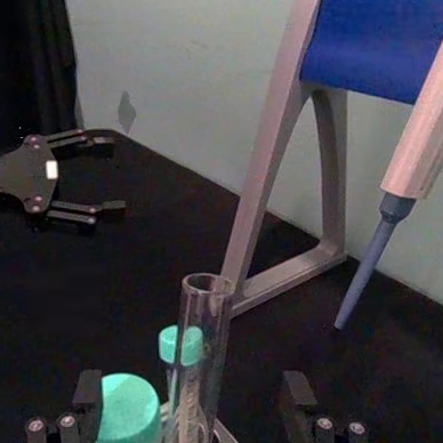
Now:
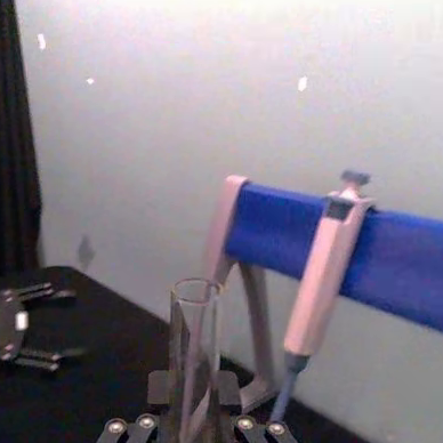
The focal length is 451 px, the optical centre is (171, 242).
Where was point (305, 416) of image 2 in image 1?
[379, 282]
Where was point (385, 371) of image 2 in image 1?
out of view
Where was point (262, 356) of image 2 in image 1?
[332, 215]
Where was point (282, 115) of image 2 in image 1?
out of view
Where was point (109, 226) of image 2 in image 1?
[151, 78]
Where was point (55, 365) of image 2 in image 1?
[93, 219]
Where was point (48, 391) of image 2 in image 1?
[91, 253]
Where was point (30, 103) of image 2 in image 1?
out of view
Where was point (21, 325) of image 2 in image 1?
[51, 175]
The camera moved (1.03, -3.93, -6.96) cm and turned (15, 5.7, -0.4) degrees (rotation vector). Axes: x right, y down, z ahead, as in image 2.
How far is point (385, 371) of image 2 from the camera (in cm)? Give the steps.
Same point in image 1: out of view, so can't triangulate
Depth by eye ≈ 44.8 cm
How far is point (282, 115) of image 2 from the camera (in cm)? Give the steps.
Same point in image 1: out of view, so can't triangulate
Depth by eye ≈ 48.6 cm
